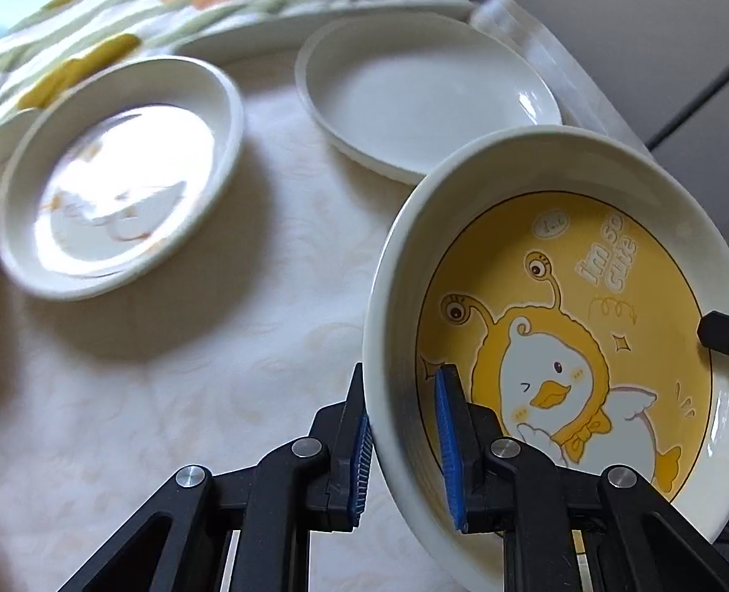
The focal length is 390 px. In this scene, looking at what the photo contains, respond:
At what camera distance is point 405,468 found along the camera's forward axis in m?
0.092

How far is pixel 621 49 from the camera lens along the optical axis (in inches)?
19.62

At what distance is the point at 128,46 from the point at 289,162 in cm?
57.0

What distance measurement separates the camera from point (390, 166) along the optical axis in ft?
0.663

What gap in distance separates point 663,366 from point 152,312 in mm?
250

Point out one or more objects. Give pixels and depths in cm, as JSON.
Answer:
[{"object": "round table", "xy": [219, 371], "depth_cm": 17.1}, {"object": "large yellow duck plate", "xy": [568, 333], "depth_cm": 14.0}, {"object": "white duck-print dish", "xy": [120, 188], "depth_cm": 19.5}, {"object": "plain white plate", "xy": [425, 90], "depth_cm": 25.3}]

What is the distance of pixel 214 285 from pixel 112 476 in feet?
0.374

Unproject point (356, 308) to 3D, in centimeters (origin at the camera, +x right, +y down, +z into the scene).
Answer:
(-0.4, 0.6, 19.1)

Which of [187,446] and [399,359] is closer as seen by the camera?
[399,359]

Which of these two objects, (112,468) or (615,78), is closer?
(112,468)

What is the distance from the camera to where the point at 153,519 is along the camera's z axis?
0.195ft

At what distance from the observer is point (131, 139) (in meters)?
0.207

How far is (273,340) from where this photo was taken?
0.180 metres

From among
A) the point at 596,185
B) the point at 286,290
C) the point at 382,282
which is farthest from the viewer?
the point at 286,290

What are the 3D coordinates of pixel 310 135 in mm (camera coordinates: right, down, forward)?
(-35, -99, 224)

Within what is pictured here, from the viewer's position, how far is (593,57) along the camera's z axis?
22.26 inches

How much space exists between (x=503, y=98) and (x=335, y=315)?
21.8cm

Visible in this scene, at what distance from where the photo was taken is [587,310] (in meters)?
0.144
